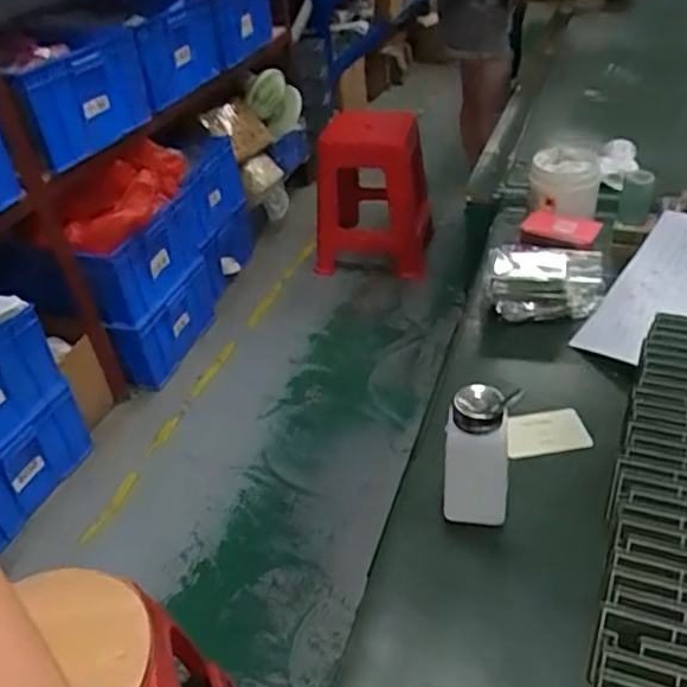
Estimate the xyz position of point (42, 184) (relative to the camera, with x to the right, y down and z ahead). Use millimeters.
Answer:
(-671, -354, 1517)

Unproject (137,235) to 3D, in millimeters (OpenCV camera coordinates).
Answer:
(-540, -284, 1784)

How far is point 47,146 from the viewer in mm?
1574

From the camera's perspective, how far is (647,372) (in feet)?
1.843

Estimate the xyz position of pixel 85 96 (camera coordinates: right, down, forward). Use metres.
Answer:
(-0.613, -0.588, 1.627)

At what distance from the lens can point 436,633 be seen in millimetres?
522

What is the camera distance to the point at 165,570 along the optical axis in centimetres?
147.6

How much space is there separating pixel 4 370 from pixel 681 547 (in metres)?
1.466

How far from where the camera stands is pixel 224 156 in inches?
93.26

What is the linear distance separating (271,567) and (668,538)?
1141mm

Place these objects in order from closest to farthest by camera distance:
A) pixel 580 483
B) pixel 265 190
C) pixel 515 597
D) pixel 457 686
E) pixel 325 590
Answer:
pixel 457 686 < pixel 515 597 < pixel 580 483 < pixel 325 590 < pixel 265 190

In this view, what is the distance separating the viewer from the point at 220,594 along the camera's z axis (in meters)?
1.417

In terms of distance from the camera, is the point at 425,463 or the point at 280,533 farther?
the point at 280,533

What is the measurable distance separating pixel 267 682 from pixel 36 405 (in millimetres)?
837

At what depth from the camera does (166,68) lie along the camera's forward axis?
1910 mm

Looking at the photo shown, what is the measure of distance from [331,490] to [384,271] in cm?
104.8

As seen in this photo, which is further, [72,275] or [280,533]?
[72,275]

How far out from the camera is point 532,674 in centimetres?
48.0

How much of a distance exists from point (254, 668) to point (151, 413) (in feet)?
2.829

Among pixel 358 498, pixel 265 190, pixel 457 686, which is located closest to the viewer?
pixel 457 686

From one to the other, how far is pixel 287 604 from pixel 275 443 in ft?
1.649

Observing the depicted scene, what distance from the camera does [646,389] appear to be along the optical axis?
0.544 metres

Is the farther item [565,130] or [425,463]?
[565,130]
